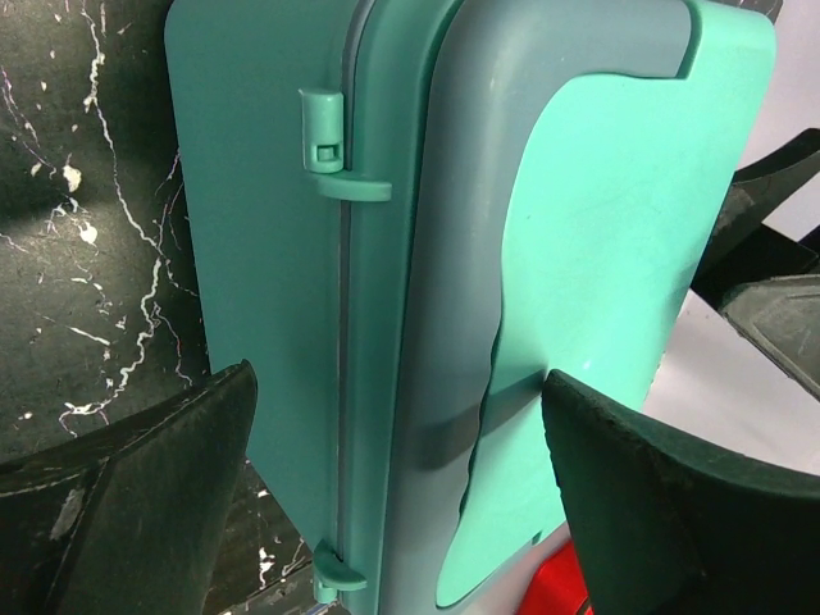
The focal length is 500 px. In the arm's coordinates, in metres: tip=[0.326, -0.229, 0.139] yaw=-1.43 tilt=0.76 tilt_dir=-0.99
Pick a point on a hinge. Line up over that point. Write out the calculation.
Hinge: pixel (323, 105)
Going straight down, the gripper lands at: (394, 374)
Offset right in the image ≈ -0.022 m
Offset up in the image ≈ 0.080 m
Image right, in the arm's axes = (cos(yaw), sin(yaw)) = (cos(-1.43), sin(-1.43)) = (0.140, -0.990)
Image up, in the arm's axes = (-sin(yaw), cos(yaw)) = (0.990, 0.140)
Move = offset right * image right + offset up * image up = -0.022 * (0.140, -0.990) + 0.080 * (0.990, 0.140) = (0.076, 0.033) m
Goal = tip + move = (0.326, -0.229) + (0.076, 0.033) = (0.402, -0.196) m
Length of the move = sqrt(0.076^2 + 0.033^2) = 0.083 m
Lined up before the move (within 0.02 m)? 0.083 >= 0.02, so no
